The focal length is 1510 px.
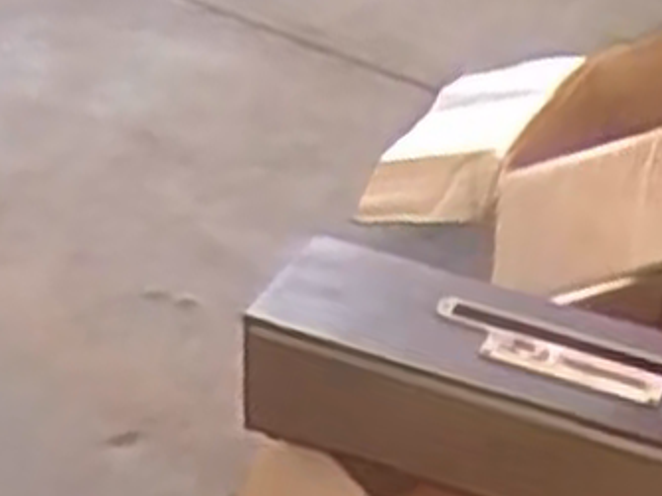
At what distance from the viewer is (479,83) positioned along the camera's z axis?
159.7 centimetres

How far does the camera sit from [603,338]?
88.8cm

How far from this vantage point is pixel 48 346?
1276mm

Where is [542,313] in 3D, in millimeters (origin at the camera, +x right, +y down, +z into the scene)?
(128, 39, 908)

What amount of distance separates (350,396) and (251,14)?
130.7 cm

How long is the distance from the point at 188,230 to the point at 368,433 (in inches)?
23.83

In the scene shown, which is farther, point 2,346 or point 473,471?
point 2,346

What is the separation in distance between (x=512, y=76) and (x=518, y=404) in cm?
76.4

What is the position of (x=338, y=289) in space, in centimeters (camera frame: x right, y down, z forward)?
(0.5, 2.6, 93.7)

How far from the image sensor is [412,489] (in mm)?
927

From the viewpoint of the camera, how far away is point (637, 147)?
117.1 cm

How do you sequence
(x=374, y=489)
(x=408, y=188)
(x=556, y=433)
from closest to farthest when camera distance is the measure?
1. (x=556, y=433)
2. (x=374, y=489)
3. (x=408, y=188)

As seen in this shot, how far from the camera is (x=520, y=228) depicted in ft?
4.180

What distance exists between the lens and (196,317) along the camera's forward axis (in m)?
1.318

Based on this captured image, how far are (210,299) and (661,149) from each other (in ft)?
1.355

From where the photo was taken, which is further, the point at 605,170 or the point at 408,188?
the point at 408,188

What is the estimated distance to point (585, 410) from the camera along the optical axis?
2.778 feet

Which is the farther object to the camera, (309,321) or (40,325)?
(40,325)

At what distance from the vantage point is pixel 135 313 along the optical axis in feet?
4.367

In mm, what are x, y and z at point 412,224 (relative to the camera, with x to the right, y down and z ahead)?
(74, -22, 1386)

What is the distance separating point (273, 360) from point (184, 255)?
1.653 ft

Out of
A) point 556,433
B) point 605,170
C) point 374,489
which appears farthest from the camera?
point 605,170

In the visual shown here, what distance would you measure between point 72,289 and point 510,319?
52.6cm
